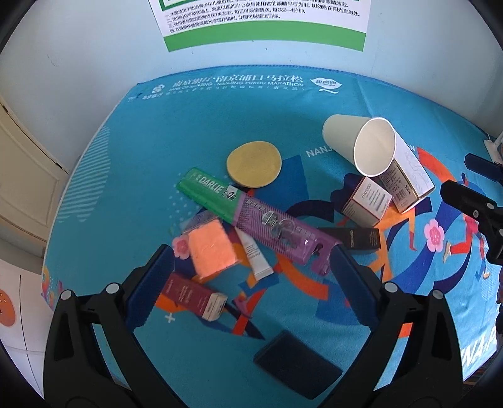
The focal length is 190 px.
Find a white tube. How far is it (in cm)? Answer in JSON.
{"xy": [261, 268], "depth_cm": 20.0}
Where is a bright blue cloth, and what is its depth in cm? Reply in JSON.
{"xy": [123, 206], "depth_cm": 26.5}
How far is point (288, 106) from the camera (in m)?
0.314
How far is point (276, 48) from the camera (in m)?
0.350
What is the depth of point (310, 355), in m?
0.138
